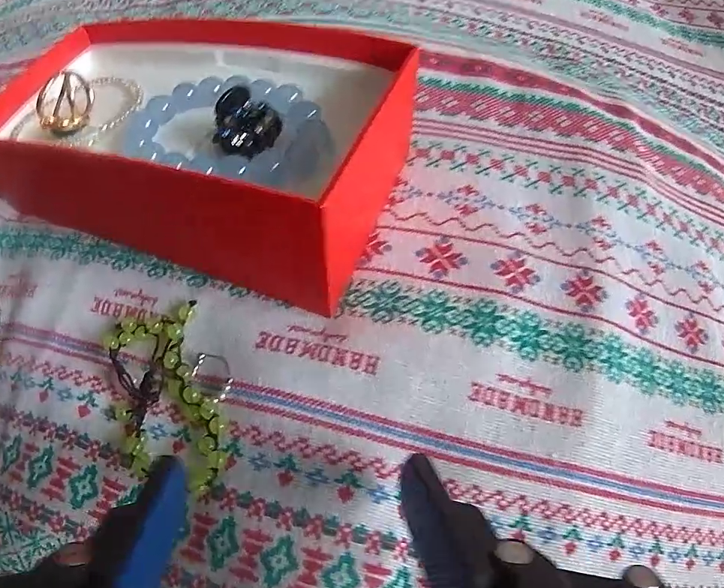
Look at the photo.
Distance from camera to the open red box at (217, 215): does it exceed 80 mm?
=> Yes.
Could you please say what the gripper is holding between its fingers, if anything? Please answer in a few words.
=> Nothing, it's empty
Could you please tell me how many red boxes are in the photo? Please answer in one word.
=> One
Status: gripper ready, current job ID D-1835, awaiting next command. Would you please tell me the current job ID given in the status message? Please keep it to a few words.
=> D-1835
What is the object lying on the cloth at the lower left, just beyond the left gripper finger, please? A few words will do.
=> A green beaded bracelet
